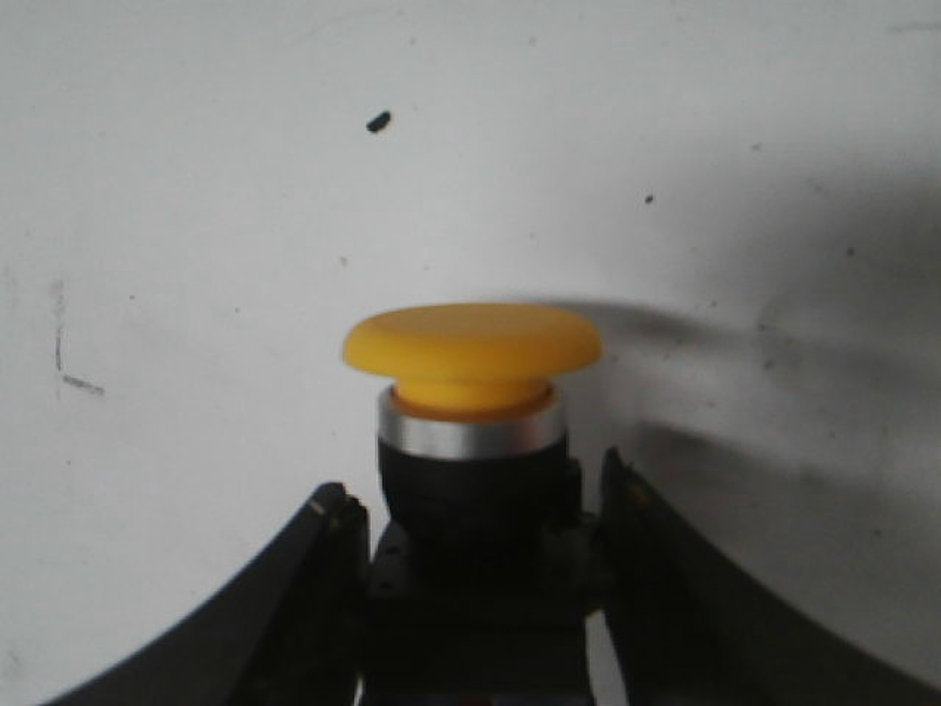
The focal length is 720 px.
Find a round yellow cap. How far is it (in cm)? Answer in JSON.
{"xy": [465, 361], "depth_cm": 9.8}
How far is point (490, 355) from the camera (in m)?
0.099
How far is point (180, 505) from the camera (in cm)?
19.2
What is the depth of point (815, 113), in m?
0.123
